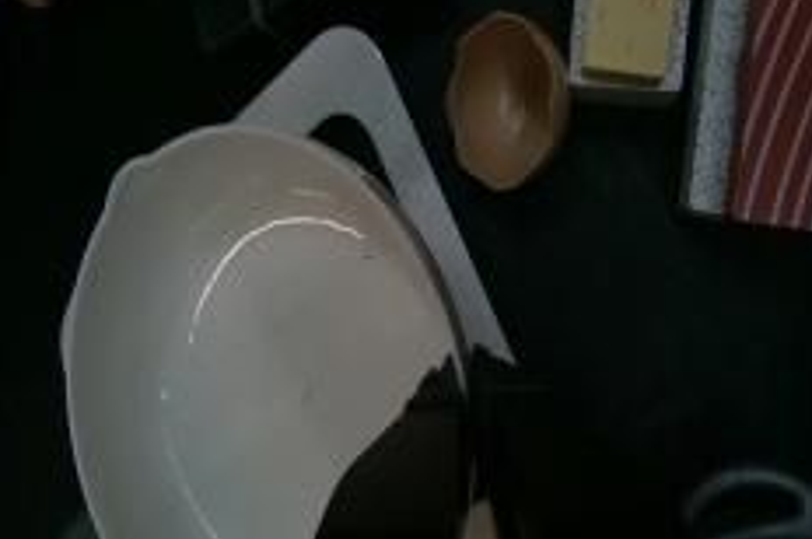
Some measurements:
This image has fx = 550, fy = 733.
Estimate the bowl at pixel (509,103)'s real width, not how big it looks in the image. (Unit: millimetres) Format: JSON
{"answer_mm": 40}
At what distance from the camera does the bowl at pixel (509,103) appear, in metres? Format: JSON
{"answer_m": 0.189}
